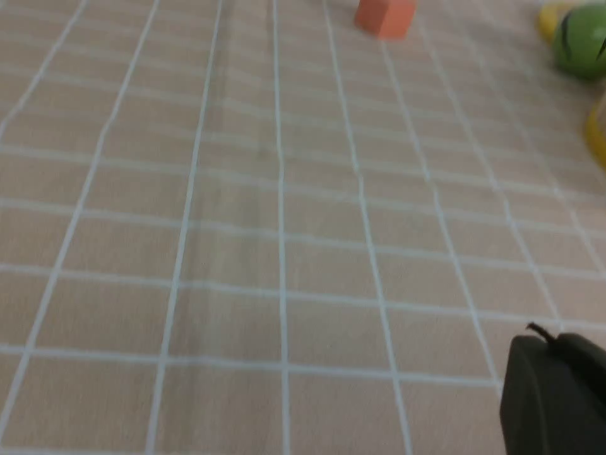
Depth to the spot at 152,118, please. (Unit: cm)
34.0 centimetres
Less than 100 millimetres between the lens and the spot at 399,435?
no
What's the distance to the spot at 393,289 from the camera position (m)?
0.278 metres
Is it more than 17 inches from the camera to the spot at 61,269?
no
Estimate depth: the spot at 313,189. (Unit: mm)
324 millimetres
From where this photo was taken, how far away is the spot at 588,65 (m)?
0.518 metres
